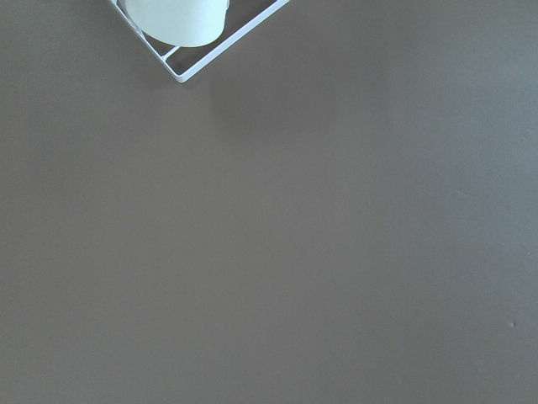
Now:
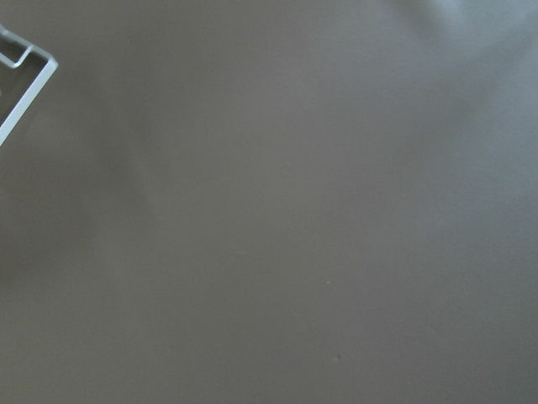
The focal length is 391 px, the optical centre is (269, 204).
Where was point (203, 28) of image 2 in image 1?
out of view
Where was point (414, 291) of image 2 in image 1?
out of view
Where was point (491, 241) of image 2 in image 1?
out of view
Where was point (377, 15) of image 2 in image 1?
out of view
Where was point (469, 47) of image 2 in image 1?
out of view
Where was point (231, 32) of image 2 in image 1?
out of view
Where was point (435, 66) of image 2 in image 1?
out of view
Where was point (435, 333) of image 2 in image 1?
out of view
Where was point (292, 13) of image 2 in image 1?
out of view
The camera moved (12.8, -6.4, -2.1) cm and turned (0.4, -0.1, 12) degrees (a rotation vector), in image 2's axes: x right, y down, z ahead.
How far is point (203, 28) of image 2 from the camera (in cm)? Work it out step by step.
In image 1: out of view, so can't triangulate
Depth by eye ≈ 40.4 cm
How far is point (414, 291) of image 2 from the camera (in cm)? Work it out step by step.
In image 1: out of view, so can't triangulate
Depth by eye ≈ 37.6 cm
